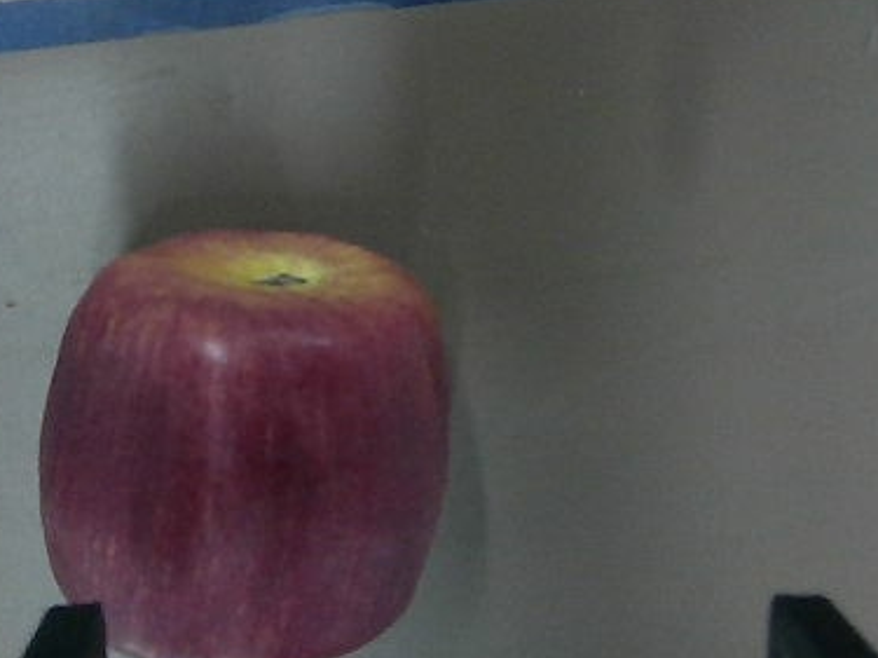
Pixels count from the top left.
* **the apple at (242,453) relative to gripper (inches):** left by 1 / up by 1 / forward by 0
